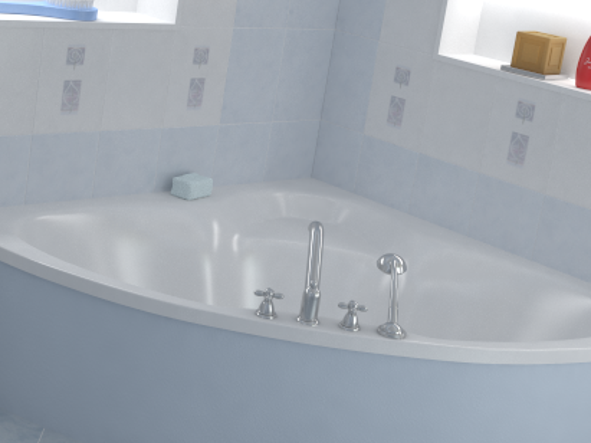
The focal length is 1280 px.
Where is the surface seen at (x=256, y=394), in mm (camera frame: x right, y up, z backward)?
(-99, -434, -3232)

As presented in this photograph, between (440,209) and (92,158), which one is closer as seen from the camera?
(92,158)

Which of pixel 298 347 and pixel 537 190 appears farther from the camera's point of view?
pixel 537 190

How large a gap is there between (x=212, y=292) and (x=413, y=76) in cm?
102

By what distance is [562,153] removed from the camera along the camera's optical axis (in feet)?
13.0

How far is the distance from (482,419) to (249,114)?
152 cm

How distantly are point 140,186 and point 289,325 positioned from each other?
1123 millimetres

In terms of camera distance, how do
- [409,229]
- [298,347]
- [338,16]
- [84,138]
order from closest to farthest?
[298,347], [84,138], [409,229], [338,16]

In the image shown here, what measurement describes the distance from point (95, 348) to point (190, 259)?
78cm

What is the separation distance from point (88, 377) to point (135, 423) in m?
0.17

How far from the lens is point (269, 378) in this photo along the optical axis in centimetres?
322

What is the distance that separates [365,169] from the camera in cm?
452

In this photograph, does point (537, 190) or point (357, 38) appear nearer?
point (537, 190)

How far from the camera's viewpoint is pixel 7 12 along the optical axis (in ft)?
12.0

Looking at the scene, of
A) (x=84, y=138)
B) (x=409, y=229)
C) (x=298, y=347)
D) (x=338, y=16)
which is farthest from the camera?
(x=338, y=16)

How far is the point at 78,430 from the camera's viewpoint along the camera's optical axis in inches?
133

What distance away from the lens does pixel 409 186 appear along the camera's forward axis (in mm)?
4395

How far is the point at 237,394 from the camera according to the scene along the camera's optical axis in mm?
3236

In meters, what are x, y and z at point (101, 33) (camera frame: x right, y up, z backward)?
(-0.59, 0.57, -3.81)

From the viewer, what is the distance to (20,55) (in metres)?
3.63

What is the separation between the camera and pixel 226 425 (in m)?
3.26

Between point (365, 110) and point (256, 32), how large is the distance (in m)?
0.50

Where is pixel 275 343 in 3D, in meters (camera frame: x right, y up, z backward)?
(-0.05, -0.30, -3.19)
